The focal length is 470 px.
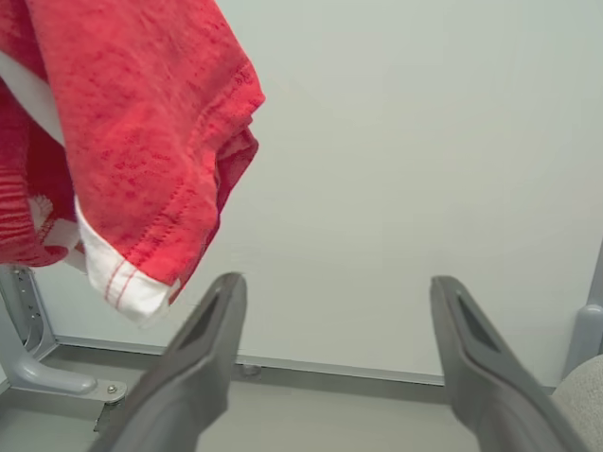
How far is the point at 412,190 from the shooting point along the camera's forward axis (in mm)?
667

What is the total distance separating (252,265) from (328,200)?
174 mm

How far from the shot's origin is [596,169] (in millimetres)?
596

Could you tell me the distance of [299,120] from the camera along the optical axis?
67.4 cm

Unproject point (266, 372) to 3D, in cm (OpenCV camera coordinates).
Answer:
(-7.2, 30.0, 92.7)

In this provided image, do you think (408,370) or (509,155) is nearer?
(509,155)

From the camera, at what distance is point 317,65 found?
641mm

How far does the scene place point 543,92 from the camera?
585 millimetres

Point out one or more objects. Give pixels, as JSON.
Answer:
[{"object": "red garment", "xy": [95, 52]}]

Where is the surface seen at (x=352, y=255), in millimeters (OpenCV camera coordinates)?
(81, 46, 723)

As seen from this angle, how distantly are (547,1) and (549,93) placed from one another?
10.3cm

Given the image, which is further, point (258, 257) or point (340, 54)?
point (258, 257)

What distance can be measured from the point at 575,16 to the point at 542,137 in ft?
0.457

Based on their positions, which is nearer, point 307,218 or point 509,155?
point 509,155

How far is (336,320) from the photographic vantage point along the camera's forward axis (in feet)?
2.517

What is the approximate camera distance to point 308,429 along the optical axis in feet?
2.514

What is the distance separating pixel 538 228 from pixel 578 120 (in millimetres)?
148

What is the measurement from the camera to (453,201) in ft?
2.152
